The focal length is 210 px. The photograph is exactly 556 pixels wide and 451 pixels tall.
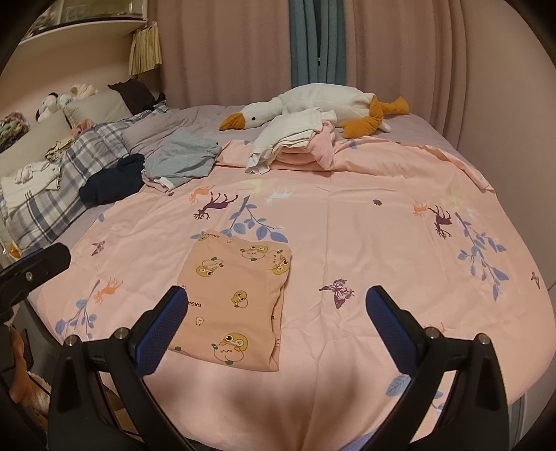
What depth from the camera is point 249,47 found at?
104.7 centimetres

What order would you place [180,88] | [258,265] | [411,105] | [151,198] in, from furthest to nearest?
[180,88] > [411,105] > [151,198] > [258,265]

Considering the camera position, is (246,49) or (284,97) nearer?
(284,97)

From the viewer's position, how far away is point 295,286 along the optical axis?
13.37 inches

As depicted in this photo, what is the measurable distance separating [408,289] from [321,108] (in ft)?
2.580

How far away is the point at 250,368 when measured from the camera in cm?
23.3

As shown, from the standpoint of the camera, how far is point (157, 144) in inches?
33.43

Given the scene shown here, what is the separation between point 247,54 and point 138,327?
159.7cm

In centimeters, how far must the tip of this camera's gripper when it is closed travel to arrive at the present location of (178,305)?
6.3

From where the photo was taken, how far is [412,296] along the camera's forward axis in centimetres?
29.9

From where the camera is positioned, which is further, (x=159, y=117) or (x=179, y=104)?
(x=179, y=104)

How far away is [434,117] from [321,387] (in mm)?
1671

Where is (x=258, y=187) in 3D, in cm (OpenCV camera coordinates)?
(-5.7, -10.9, 57.9)

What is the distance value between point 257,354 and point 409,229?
1.341 ft

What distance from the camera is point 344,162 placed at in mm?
628

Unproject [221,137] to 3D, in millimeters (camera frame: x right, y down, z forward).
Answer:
(-246, -382, 835)

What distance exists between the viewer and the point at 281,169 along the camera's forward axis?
2.189 feet

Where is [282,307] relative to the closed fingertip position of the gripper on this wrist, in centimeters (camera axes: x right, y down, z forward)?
(0.5, 8.4, 17.6)

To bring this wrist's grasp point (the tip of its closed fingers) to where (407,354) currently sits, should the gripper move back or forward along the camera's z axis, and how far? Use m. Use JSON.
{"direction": "back", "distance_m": 0.068}

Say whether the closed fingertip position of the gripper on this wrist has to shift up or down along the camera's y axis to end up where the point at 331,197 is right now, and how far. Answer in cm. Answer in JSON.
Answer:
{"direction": "up", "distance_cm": 11.3}

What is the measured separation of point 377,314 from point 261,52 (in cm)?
156.5

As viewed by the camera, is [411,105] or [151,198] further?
[411,105]

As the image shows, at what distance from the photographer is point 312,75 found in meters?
1.099

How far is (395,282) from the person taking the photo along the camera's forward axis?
32.6 centimetres

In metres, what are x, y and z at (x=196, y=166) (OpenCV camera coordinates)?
(-0.283, -0.210, 0.674)

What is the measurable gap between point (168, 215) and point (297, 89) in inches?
33.15

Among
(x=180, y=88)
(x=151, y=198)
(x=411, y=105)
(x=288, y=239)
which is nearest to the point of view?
(x=288, y=239)
